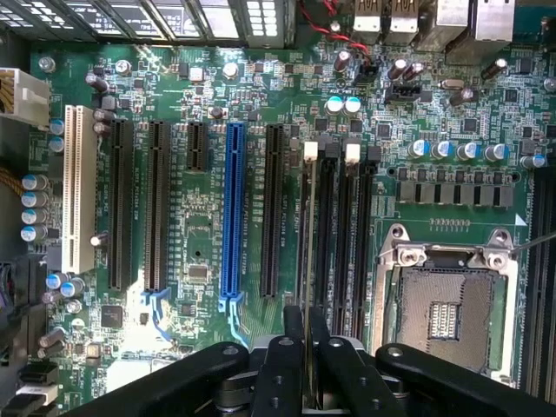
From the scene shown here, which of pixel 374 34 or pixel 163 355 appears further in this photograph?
pixel 163 355

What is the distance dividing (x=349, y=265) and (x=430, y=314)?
52mm

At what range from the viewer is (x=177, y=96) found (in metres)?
0.184

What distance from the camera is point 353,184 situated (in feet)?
0.596

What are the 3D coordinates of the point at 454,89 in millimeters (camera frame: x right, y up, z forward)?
(94, 66, 180)

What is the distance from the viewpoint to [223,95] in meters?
0.184

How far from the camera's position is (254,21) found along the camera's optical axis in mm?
155

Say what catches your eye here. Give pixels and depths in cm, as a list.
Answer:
- ram (308, 242): 16.8 cm
- open CPU socket (447, 303): 18.3 cm

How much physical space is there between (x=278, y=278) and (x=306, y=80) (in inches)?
4.24

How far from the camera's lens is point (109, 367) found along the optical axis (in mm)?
185

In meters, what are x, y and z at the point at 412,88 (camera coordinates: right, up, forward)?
(0.069, 0.063, 0.173)

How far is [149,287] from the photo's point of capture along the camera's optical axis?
0.179m

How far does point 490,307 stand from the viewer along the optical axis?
183 mm

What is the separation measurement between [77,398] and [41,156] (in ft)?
0.449

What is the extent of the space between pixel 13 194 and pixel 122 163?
6.4 cm

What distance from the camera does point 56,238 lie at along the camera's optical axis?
0.615 feet
